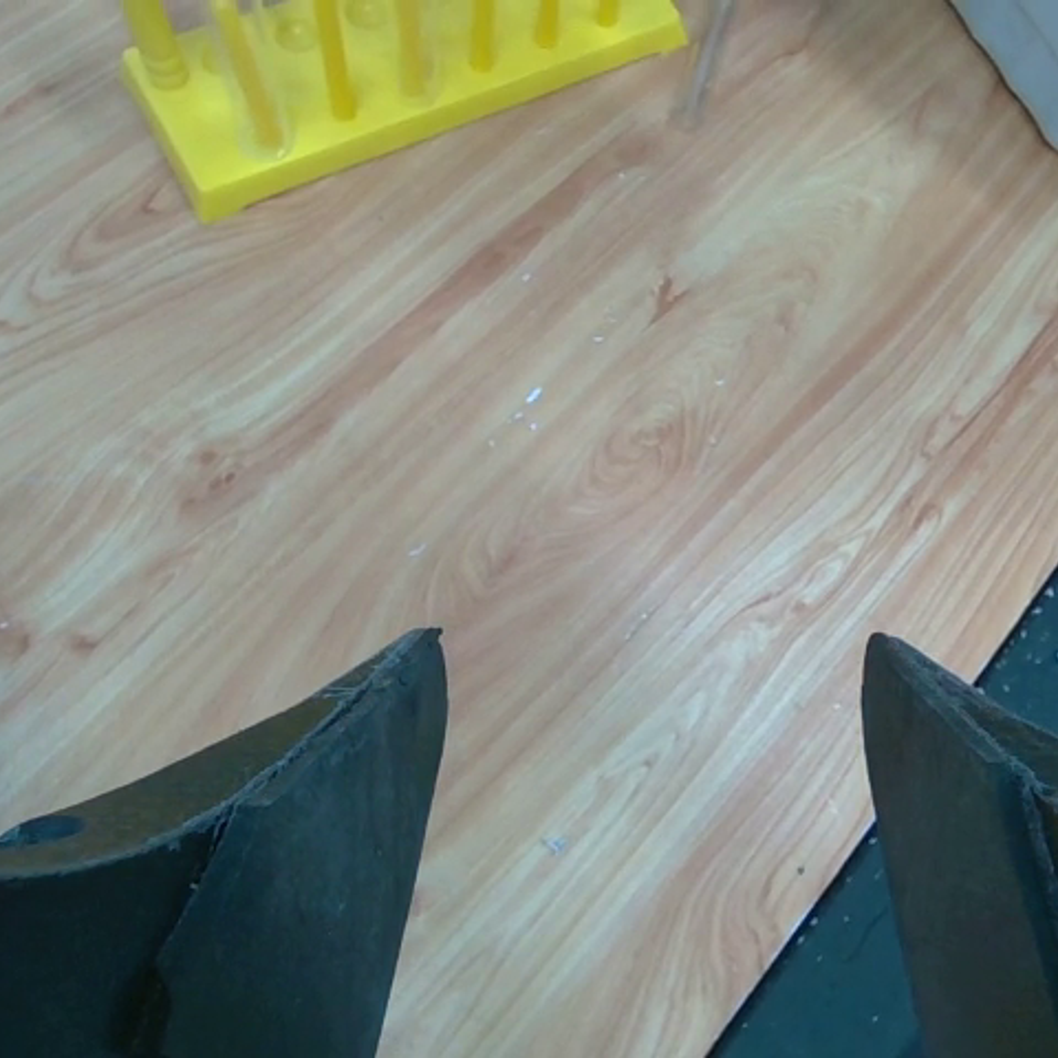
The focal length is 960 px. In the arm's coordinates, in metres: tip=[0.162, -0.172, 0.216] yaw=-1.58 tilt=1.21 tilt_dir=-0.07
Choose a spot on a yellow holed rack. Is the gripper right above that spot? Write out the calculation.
Yellow holed rack: at (283, 93)
Spot straight below the gripper: (559, 760)
Error right in the image ≈ -0.126 m
Error up in the image ≈ 0.259 m
Image right, in the arm's axes = (cos(yaw), sin(yaw)) = (cos(-1.58), sin(-1.58)) = (-0.009, -1.000)
Image up, in the arm's axes = (-sin(yaw), cos(yaw)) = (1.000, -0.009)
Move = error right × image right + error up × image up = -0.126 × (-0.009, -1.000) + 0.259 × (1.000, -0.009) = (0.260, 0.124) m
Goal = tip + move = (0.162, -0.172) + (0.260, 0.124) = (0.422, -0.048) m
Distance to move = √(0.260² + 0.124²) = 0.288 m
Lined up (within 0.02 m)? 0.288 ≥ 0.02, so no
